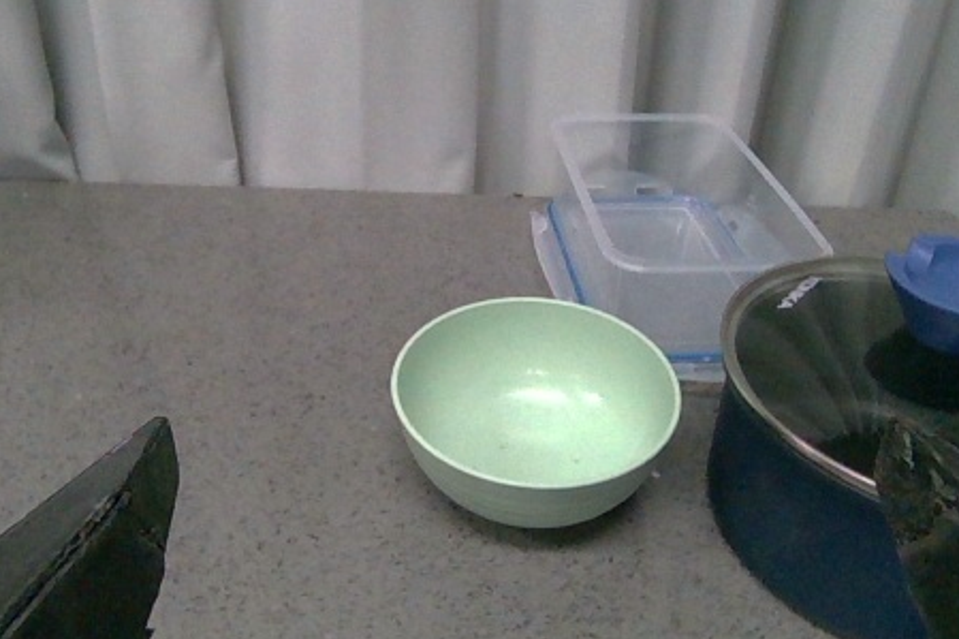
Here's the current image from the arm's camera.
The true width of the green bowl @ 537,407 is 0.128 m.
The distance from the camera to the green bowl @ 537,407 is 0.452 m.
